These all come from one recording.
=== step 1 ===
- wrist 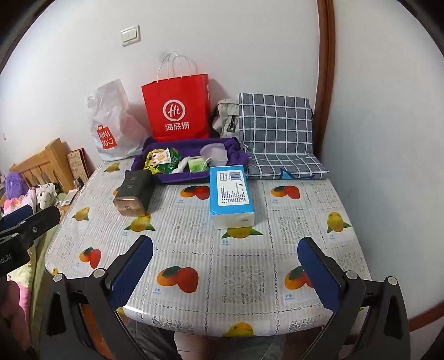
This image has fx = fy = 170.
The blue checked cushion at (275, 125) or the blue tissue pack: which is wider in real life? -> blue checked cushion
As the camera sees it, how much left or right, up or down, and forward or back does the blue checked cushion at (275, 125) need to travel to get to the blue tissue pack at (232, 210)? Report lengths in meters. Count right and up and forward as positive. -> [-0.155, -0.259, -0.197]
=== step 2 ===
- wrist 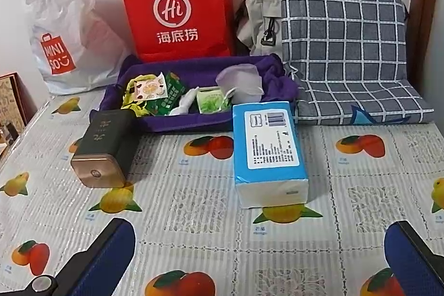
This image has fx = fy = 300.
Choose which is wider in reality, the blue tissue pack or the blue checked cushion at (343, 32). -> blue checked cushion
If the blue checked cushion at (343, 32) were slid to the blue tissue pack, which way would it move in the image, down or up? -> down
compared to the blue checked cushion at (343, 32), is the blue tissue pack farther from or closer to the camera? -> closer
